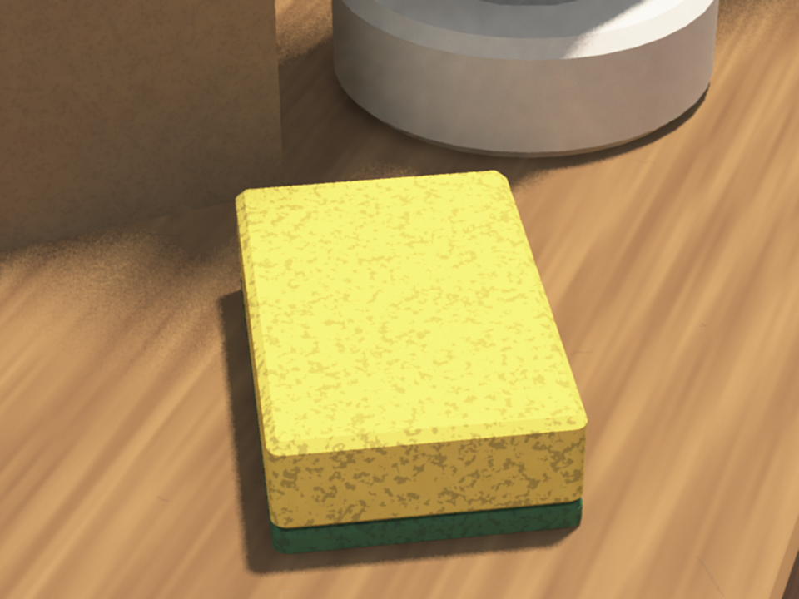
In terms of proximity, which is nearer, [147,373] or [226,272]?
[147,373]

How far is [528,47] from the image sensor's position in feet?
1.705

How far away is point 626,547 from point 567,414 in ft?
0.104

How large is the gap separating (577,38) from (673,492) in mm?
142

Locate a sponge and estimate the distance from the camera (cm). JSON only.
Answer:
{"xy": [404, 364], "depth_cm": 41.8}

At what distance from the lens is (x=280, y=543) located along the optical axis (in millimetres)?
411

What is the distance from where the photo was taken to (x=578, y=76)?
523 mm

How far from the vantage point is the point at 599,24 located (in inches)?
20.71

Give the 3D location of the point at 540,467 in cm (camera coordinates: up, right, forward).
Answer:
(-3.3, 2.8, 40.8)

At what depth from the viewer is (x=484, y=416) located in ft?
1.325

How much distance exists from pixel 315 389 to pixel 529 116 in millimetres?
143

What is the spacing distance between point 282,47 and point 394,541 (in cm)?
21.8

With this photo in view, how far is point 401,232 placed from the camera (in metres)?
0.459

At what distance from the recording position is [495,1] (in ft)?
1.758

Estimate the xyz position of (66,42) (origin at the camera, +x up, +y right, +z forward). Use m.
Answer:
(0.060, -0.078, 0.482)

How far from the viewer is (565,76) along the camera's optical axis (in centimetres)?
52.2

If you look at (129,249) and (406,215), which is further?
(129,249)

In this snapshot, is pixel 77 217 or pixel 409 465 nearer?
pixel 409 465
